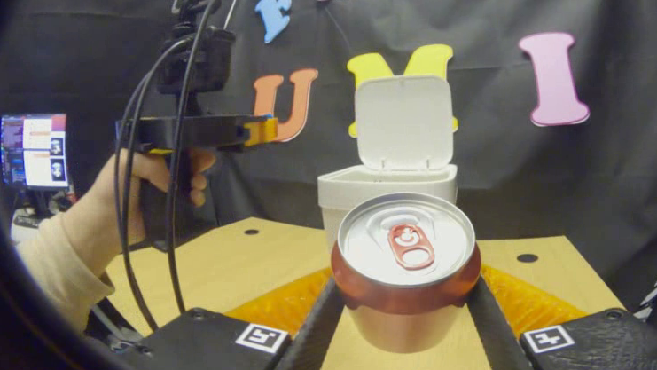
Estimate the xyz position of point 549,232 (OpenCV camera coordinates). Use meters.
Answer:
(0.585, 0.180, 0.607)

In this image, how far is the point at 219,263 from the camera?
0.711 m

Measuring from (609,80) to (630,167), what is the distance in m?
0.277

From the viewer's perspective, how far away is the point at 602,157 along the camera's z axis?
472 millimetres

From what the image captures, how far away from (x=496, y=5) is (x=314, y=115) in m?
0.715

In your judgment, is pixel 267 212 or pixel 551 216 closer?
pixel 551 216

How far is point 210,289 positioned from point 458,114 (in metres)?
0.802

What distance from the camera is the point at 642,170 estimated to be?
15.62 inches

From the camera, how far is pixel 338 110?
2.953 feet

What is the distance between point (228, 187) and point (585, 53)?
1.405m

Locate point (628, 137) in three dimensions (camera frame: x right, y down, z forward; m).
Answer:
(0.741, -0.103, 0.410)

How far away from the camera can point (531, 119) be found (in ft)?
1.859

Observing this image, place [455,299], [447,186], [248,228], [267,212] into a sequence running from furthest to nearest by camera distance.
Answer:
1. [267,212]
2. [248,228]
3. [447,186]
4. [455,299]

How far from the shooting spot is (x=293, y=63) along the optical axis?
3.209ft

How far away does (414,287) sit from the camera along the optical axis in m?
0.096

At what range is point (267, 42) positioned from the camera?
3.409 feet

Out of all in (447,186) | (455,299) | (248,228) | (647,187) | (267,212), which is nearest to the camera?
(455,299)

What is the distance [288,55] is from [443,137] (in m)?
0.786

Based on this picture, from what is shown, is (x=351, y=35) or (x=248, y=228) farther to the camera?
(x=248, y=228)

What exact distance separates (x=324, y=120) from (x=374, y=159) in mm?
437

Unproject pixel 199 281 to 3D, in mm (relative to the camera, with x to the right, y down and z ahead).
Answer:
(-327, 268, 600)

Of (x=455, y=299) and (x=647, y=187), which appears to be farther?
(x=647, y=187)

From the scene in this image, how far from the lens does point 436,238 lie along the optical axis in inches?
4.19
